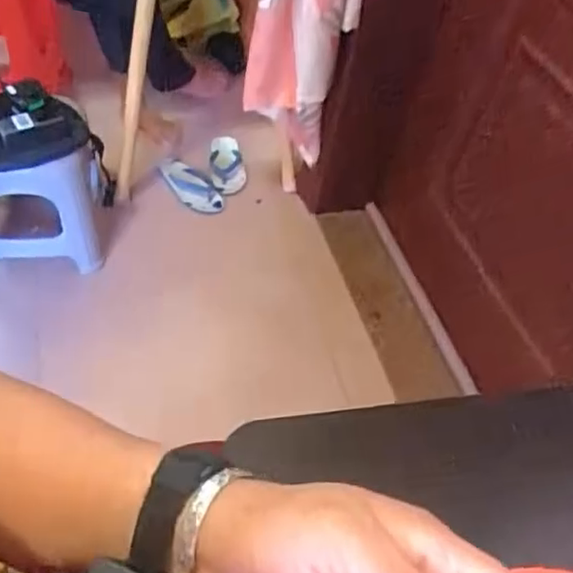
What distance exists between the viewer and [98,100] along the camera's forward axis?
69.96 inches

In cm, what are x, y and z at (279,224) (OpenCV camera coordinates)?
(-2.5, -16.6, 160.0)

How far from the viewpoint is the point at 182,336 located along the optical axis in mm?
1493

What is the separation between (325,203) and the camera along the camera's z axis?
1689mm

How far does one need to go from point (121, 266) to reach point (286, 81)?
1.965 feet

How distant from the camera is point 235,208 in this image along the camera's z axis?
1635 mm

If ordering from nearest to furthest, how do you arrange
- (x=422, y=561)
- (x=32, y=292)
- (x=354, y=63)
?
(x=422, y=561)
(x=354, y=63)
(x=32, y=292)

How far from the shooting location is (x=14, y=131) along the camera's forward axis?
45.11 inches

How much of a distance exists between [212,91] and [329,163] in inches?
17.81

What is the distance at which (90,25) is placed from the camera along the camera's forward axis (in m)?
1.589

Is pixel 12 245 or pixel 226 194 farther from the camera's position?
pixel 226 194

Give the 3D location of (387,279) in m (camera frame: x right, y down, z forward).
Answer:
(0.241, -0.024, 1.544)

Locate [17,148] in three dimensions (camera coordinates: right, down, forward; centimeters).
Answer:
(-53.8, -27.7, 116.1)

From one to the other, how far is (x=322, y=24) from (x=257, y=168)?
2.012 feet

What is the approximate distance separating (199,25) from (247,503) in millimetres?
2137

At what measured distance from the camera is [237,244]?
5.088ft

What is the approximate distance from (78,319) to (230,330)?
36.8cm

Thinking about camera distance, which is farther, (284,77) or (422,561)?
(284,77)

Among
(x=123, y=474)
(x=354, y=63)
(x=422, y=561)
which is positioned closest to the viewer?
(x=422, y=561)

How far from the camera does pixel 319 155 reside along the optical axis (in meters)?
1.518

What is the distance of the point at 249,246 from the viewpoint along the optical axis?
5.055ft

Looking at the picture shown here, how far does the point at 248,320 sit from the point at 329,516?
1276 millimetres

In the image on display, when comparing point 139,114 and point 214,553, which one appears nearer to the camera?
point 214,553
